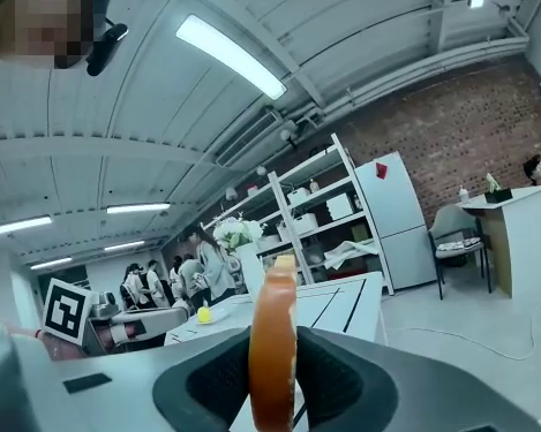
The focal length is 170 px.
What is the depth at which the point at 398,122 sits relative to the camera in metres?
2.046

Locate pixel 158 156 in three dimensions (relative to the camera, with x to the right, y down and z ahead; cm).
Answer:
(-156.5, -88.2, 221.4)

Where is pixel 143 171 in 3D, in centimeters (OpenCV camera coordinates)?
(-214.8, -82.3, 261.7)

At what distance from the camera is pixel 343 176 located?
2.525m

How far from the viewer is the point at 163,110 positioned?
178.4 cm

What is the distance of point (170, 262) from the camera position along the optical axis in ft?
16.856

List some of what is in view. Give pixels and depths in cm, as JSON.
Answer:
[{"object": "slice", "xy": [273, 345], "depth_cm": 7.3}]

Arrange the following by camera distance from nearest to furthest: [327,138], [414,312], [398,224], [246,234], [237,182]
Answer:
1. [246,234]
2. [414,312]
3. [398,224]
4. [327,138]
5. [237,182]

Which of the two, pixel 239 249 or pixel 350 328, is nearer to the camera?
pixel 350 328

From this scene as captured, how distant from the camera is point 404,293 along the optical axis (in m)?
1.544

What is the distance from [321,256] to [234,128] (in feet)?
7.446

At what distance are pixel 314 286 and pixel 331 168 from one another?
2.375 meters

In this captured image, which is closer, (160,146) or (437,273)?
(437,273)

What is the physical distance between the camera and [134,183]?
2776 mm

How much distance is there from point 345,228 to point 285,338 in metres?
2.699

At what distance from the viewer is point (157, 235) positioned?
483.3 centimetres

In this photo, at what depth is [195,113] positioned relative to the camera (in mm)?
2056

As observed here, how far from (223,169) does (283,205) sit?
188.9cm
